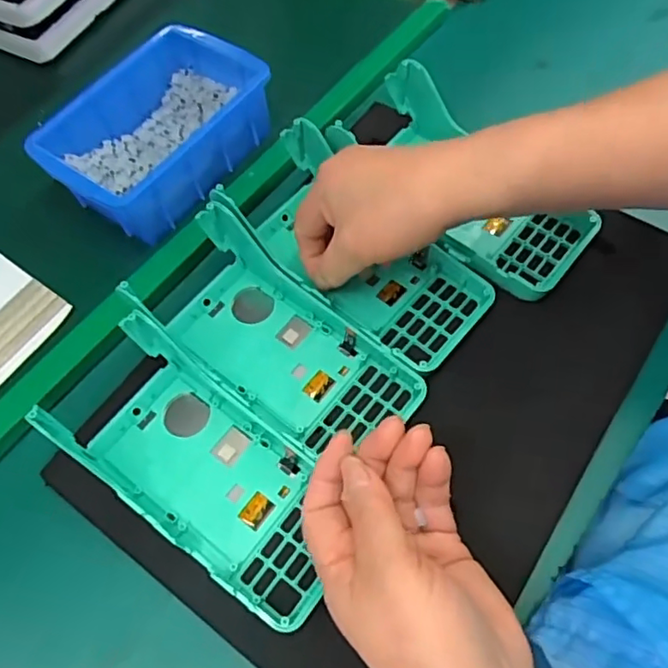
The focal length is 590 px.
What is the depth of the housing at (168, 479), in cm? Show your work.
Opposite edges: (38, 407), (299, 628)
Actual span ≈ 18.3 cm
Apparent span = √((299 - 38)² + (628 - 407)²) = 342 px
Distance = focal length × actual span / apparent span = 590 × 18.3 / 342 = 31.6 cm
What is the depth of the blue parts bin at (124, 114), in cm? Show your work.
Opposite edges: (83, 205), (243, 49)
Actual span ≈ 15.7 cm
Apparent span = √((243 - 83)² + (205 - 49)²) = 223 px
Distance = focal length × actual span / apparent span = 590 × 15.7 / 223 = 41.5 cm
